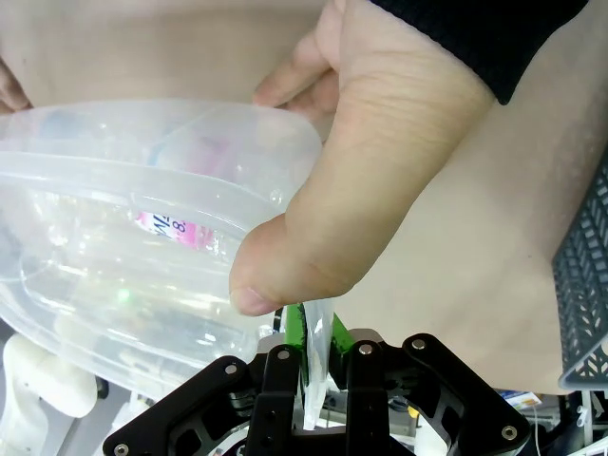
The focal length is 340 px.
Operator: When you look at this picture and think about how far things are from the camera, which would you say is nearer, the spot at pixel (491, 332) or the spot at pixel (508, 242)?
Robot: the spot at pixel (508, 242)
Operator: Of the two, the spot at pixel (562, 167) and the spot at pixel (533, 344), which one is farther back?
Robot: the spot at pixel (533, 344)
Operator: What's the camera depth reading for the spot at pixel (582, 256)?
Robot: ~22.2 cm
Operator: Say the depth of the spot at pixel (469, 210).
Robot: ~27.3 cm
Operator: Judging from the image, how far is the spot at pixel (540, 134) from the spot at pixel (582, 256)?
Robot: ~11.0 cm
